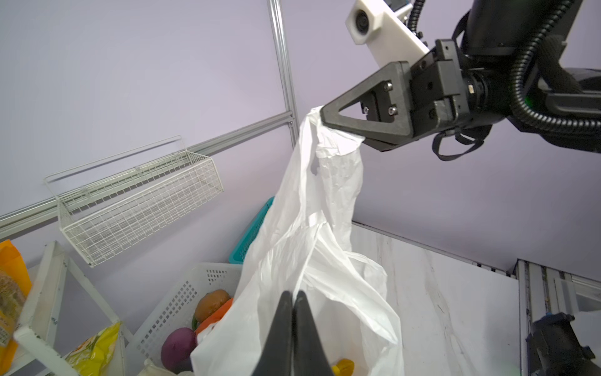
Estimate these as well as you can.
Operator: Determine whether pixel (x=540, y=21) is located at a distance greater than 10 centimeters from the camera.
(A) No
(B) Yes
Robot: (B) Yes
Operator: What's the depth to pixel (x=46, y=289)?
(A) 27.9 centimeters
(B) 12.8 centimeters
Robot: (A) 27.9 centimeters
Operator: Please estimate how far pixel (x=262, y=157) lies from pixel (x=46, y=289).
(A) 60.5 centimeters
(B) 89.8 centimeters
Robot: (A) 60.5 centimeters
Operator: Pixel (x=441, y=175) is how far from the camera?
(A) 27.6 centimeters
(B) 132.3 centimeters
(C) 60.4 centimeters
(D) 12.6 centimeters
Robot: (C) 60.4 centimeters
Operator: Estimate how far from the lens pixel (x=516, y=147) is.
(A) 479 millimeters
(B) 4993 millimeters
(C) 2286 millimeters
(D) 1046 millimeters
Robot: (A) 479 millimeters
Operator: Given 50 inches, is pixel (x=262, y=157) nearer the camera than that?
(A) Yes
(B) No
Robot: (A) Yes
